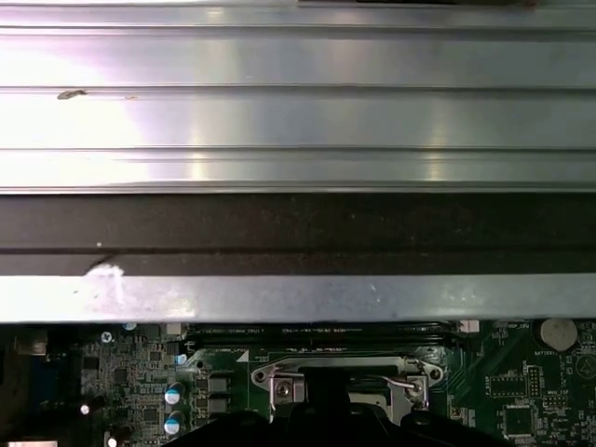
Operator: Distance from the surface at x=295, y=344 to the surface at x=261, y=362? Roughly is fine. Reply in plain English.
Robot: Between the surface at x=261, y=362 and the surface at x=295, y=344, the distance is 0.02 m.
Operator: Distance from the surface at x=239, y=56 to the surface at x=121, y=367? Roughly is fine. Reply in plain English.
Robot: Between the surface at x=121, y=367 and the surface at x=239, y=56, the distance is 0.20 m.
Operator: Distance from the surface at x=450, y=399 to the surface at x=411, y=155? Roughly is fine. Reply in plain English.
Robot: Between the surface at x=411, y=155 and the surface at x=450, y=399, the distance is 0.15 m.
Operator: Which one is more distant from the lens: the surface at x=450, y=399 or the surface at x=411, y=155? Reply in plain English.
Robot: From the camera's viewpoint, the farther of the surface at x=450, y=399 and the surface at x=411, y=155 is the surface at x=411, y=155.
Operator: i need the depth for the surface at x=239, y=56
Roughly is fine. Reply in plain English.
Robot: The distance from the camera to the surface at x=239, y=56 comes out to 0.24 m.
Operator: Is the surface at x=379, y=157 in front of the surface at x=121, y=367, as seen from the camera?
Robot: No
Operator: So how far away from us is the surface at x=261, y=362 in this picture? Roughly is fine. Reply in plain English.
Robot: In camera coordinates, the surface at x=261, y=362 has a depth of 0.20 m.
